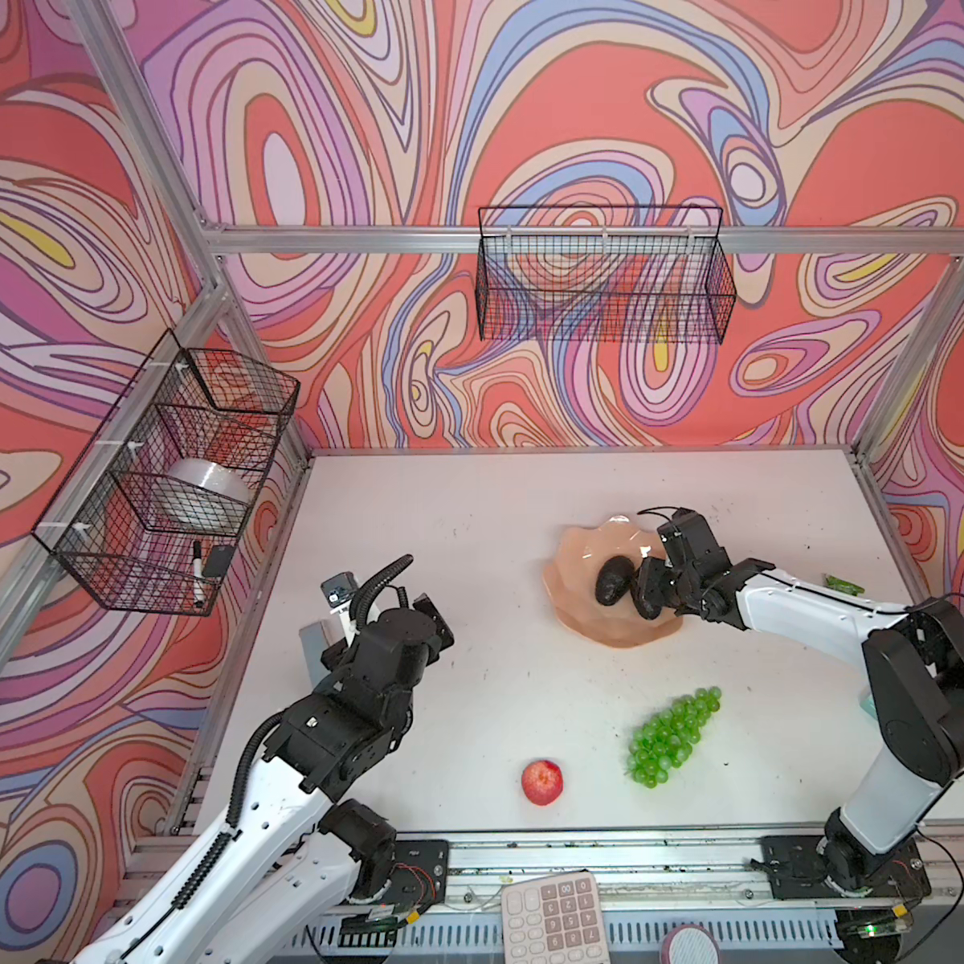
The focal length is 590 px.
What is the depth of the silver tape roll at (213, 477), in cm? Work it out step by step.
Real size ≈ 10.7 cm
Edges: (172, 462), (254, 492)
Size in pixels = √((254 − 172)² + (492 − 462)²) = 87 px
Distance = focal length × real size / size in pixels = 590 × 10.7 / 87 = 72.6 cm
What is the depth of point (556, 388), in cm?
116.8
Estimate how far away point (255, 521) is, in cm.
110.1
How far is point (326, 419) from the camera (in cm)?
120.4
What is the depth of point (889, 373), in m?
1.147
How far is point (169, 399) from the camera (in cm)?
79.8
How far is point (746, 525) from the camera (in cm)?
112.7
